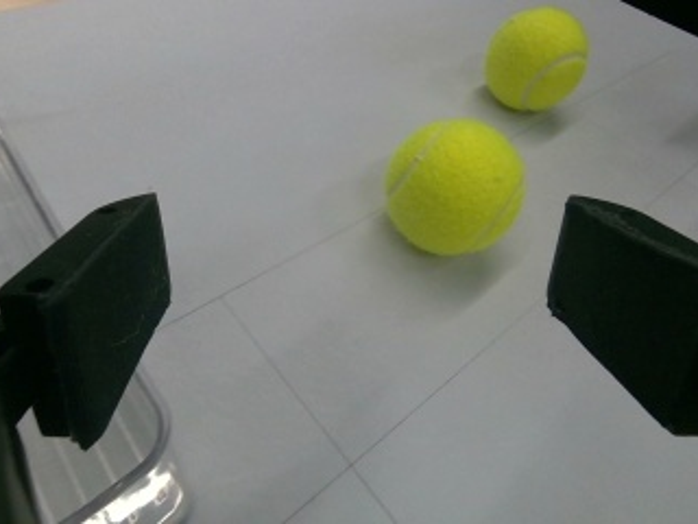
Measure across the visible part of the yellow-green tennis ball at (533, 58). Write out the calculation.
True size ~ 6.3 cm
Opposite edges: (487, 58), (587, 58)
Size in the image = 587 - 487 = 100 px
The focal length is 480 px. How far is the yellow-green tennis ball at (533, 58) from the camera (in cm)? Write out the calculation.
Distance = focal length * true size / size in the image = 480 * 6.3 / 100 = 30.2 cm
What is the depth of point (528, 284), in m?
0.25
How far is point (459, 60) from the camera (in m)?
0.38
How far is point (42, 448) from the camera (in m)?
0.17
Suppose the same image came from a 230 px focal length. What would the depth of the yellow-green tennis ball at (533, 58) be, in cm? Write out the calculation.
Distance = focal length * true size / size in the image = 230 * 6.3 / 100 = 14.5 cm
